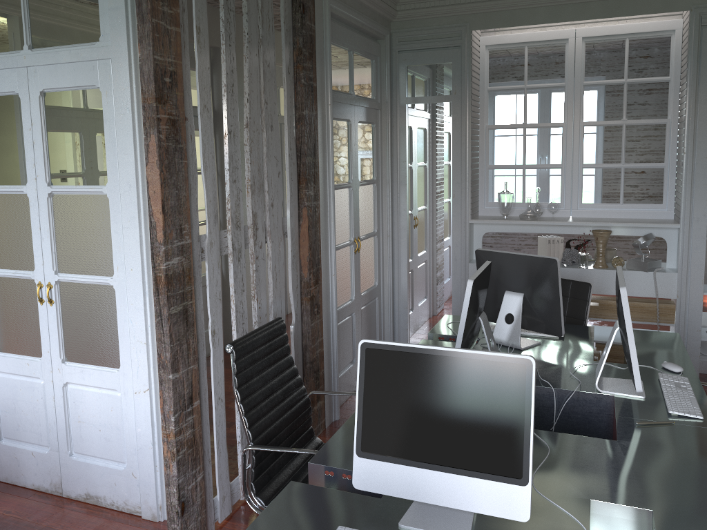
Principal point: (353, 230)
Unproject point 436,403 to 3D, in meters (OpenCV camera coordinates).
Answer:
(0.22, 0.46, 1.64)

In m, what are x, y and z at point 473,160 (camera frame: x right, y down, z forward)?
(0.96, -0.56, 4.88)

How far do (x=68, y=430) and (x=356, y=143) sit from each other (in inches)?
100

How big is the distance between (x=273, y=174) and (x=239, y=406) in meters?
1.34

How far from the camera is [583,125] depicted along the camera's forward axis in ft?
15.6

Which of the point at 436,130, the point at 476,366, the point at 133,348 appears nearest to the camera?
the point at 476,366

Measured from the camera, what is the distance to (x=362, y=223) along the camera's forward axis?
459 cm

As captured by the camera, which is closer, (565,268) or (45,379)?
(45,379)

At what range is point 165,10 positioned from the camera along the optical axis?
2361mm

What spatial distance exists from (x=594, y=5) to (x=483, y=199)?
1.67 metres

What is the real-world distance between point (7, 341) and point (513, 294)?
2.65m

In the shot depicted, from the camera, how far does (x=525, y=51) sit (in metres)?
4.88

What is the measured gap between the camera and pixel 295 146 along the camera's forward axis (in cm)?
351

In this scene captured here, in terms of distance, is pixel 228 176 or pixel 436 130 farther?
pixel 436 130

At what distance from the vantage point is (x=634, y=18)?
4611mm

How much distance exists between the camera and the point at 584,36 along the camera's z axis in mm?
4680

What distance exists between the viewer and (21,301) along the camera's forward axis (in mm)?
3132

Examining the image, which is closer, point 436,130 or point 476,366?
point 476,366

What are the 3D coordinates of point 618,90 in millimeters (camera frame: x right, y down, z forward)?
(2021, -1070, 4665)

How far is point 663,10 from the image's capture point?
4.18 m

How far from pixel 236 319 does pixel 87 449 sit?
1.03m

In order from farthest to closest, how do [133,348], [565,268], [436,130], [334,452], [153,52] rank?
1. [436,130]
2. [565,268]
3. [133,348]
4. [153,52]
5. [334,452]

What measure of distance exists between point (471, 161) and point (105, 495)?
3.35m
